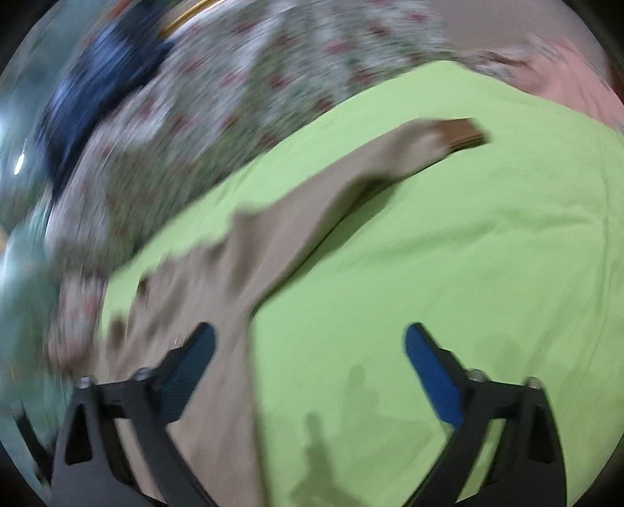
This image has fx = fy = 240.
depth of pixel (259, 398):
22.0cm
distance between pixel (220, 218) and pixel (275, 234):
19.7cm
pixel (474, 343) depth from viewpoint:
14.4cm
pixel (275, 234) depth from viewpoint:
32.7cm
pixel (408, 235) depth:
22.4cm
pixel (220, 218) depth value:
46.3cm
